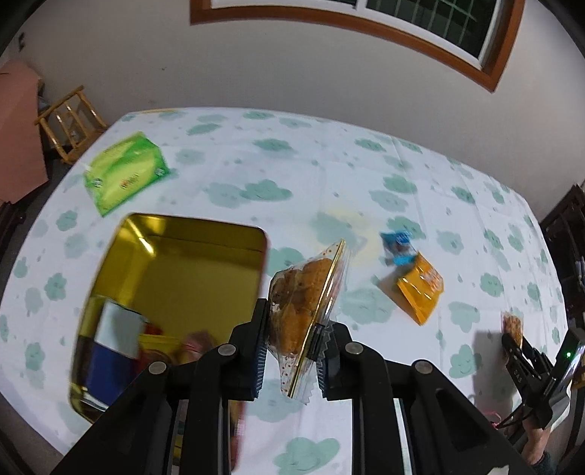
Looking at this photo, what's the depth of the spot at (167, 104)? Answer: 102.8 cm
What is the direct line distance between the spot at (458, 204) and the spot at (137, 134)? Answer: 59.7 cm
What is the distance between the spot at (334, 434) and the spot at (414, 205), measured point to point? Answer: 34.9 cm
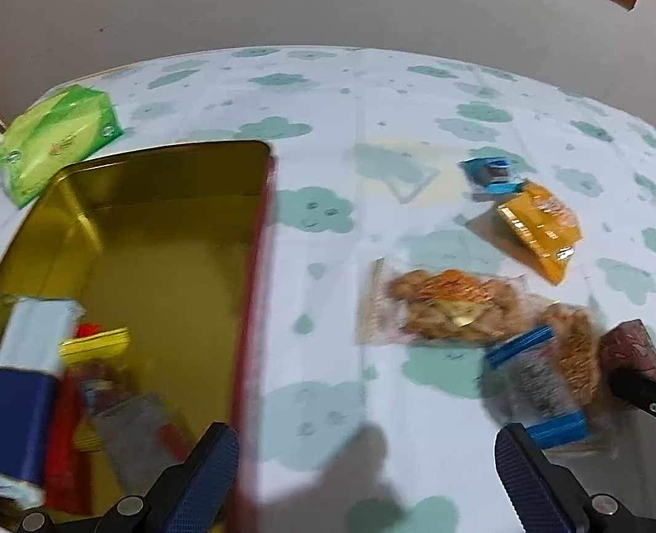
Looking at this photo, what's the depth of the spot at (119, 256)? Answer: 23.8 cm
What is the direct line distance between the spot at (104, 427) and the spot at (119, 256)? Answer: 13.5 cm
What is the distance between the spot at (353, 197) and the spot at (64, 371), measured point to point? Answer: 22.2 cm
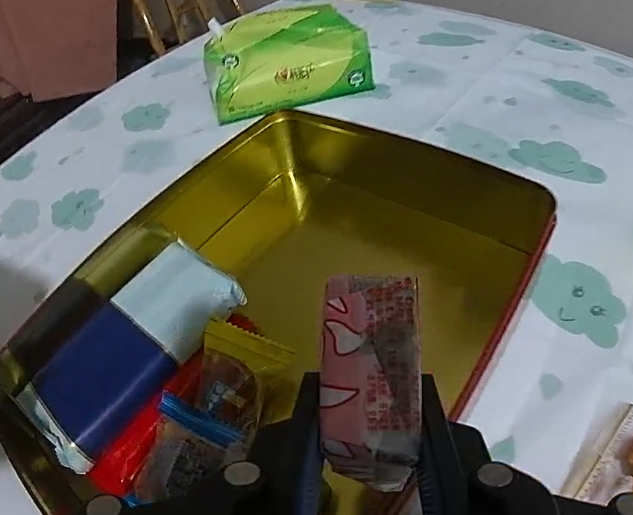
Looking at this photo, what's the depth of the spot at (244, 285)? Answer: 24.7 cm
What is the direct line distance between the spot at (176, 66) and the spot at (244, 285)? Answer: 36.9 cm
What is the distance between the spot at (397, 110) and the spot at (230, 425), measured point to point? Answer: 26.9 cm
